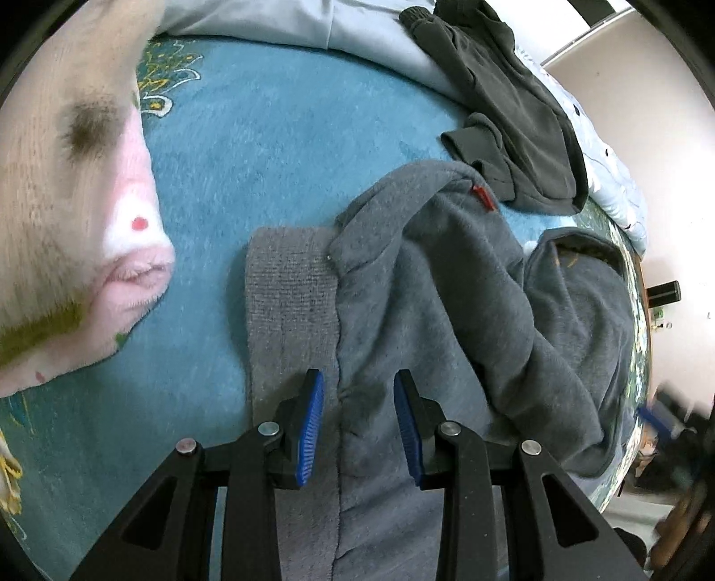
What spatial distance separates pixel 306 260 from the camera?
127 mm

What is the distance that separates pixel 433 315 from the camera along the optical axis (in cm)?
14.8

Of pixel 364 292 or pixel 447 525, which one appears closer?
pixel 447 525

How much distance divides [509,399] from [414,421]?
12.1 centimetres

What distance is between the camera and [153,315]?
11.7 centimetres

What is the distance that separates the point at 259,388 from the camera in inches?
4.86

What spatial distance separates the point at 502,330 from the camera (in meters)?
0.14

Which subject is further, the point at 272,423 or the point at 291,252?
the point at 291,252

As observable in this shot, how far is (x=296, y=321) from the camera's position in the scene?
0.13 m

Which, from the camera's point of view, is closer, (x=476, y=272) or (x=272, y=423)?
(x=272, y=423)

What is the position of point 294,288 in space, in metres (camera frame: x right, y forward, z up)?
(-0.029, 0.126, 0.009)

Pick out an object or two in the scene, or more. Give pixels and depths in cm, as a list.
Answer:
- blue blanket (268, 134): 16.6 cm
- dark sweater (505, 112): 22.4 cm

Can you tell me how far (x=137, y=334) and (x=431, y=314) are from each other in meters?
0.16

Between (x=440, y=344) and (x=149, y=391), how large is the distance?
0.16 metres

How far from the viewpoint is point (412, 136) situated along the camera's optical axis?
8.53 inches

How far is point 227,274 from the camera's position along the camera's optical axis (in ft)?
0.46

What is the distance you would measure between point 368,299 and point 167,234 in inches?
4.89

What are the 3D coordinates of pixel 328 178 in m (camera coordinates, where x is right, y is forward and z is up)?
(-0.019, 0.177, 0.090)
